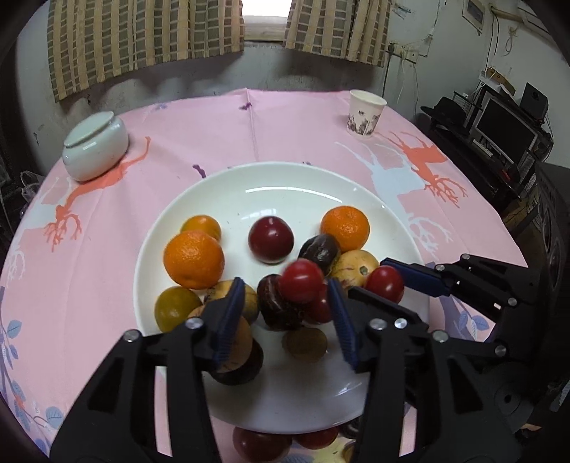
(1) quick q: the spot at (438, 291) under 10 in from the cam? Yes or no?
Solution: yes
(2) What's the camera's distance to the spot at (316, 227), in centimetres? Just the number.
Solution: 22.7
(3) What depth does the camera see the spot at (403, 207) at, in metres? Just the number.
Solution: 0.269
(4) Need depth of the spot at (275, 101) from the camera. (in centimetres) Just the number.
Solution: 44.0
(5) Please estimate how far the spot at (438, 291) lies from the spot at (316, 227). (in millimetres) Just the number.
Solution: 138
